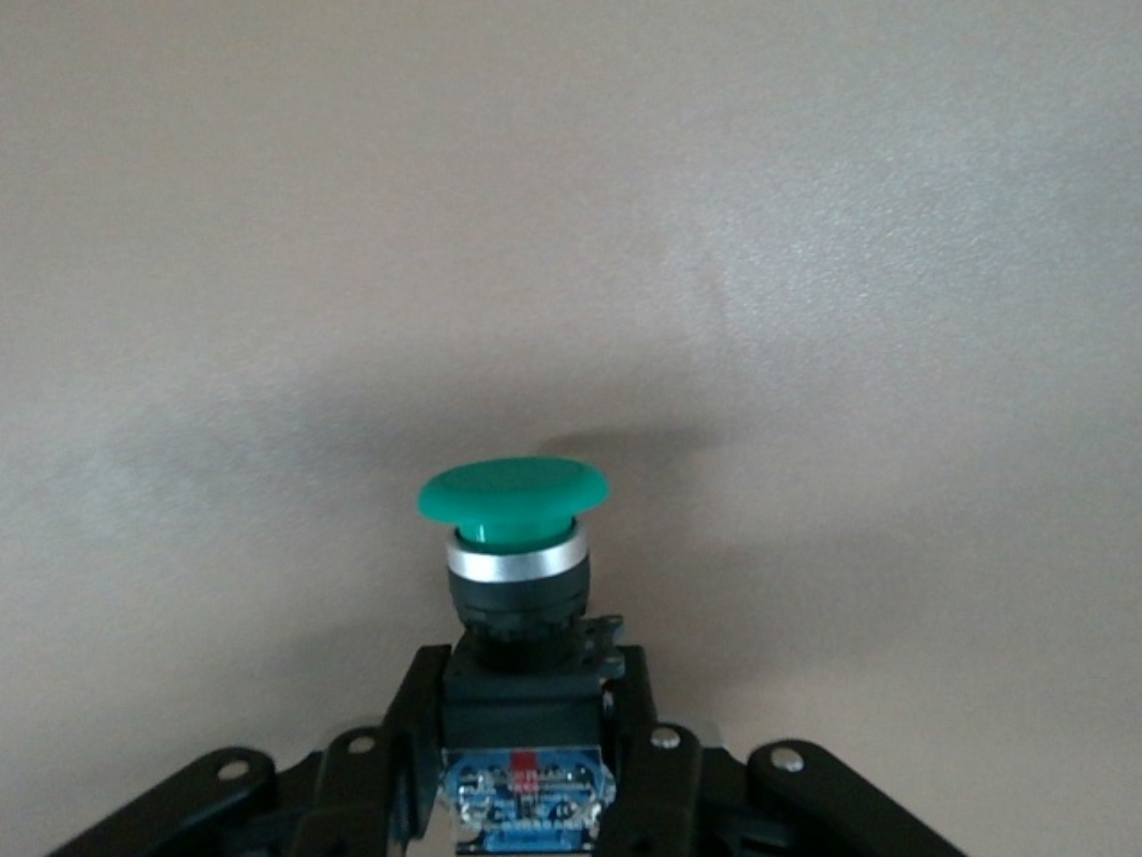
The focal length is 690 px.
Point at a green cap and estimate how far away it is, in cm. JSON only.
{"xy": [509, 504], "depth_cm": 13.6}
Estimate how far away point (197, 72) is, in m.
0.17
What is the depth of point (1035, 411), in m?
0.16
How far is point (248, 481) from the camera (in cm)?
18.2
